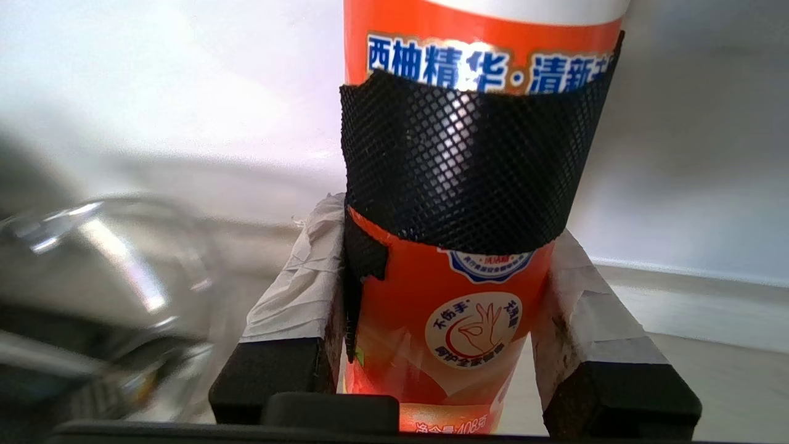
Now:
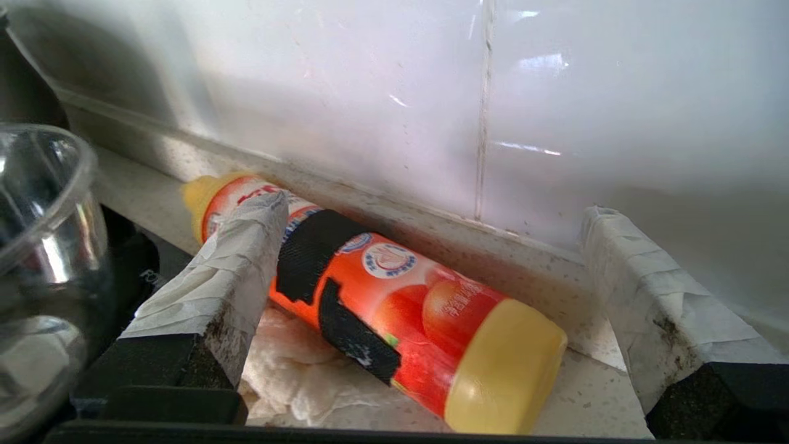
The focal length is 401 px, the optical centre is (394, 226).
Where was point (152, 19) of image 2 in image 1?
[29, 113]
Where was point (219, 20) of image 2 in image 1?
[119, 111]
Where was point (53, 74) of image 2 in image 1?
out of view
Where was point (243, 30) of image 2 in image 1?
[150, 119]
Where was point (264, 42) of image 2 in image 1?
[178, 127]
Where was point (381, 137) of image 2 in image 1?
[319, 191]
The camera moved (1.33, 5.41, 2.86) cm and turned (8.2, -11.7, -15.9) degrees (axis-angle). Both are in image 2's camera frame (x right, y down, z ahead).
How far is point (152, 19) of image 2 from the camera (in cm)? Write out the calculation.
Match in image 1: (29, 113)
Lens distortion: small
Without the rotation = (29, 113) rotated by (-8.2, 11.7, 15.9) degrees = (195, 114)
Disparity in y = 114 - 19 = 95 px
Pixels from centre = 114 - 226 = -112 px
Depth = (focal length * move down - pixels from centre * move ahead) / disparity = (401 * 5.41 - (-112) * 2.86) / 95 = (2169.41 - (-320.32)) / 95 = 2489.73 / 95 = 26.2 cm
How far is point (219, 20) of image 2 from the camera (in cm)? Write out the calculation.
Match in image 1: (119, 111)
Lens distortion: small
Without the rotation = (119, 111) rotated by (-8.2, 11.7, 15.9) degrees = (260, 128)
Disparity in y = 128 - 20 = 108 px
Pixels from centre = 128 - 226 = -98 px
Depth = (focal length * move down - pixels from centre * move ahead) / disparity = (401 * 5.41 - (-98) * 2.86) / 108 = (2169.41 - (-280.28)) / 108 = 2449.69 / 108 = 22.7 cm
